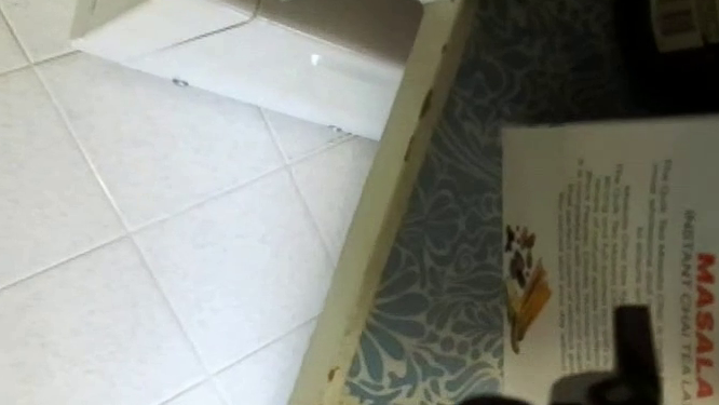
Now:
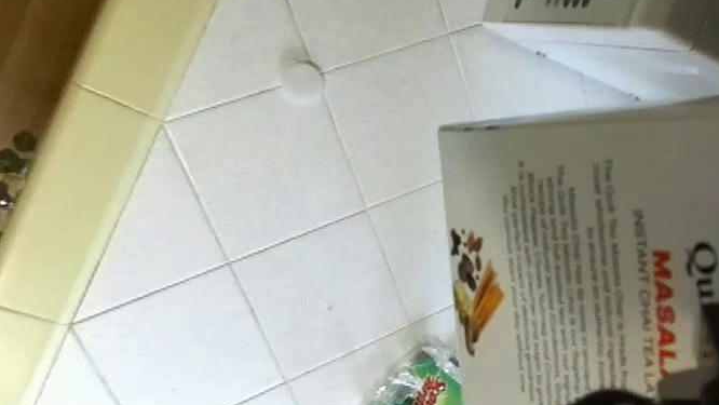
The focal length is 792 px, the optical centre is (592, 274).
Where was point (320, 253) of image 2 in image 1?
out of view
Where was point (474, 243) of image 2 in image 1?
moved
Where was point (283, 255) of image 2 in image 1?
out of view
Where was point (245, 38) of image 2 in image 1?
out of view
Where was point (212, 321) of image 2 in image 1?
out of view
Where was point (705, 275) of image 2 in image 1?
moved
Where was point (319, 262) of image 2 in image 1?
out of view
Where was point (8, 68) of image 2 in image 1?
out of view
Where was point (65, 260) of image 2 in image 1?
out of view
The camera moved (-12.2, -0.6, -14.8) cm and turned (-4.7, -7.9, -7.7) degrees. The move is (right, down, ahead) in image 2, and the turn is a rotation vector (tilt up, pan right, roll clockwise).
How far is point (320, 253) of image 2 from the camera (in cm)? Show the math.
Same point in image 1: out of view, so can't triangulate
Depth ~ 62.3 cm
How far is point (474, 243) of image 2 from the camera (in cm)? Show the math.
Same point in image 1: it moved, so can't triangulate
Depth ~ 23.8 cm
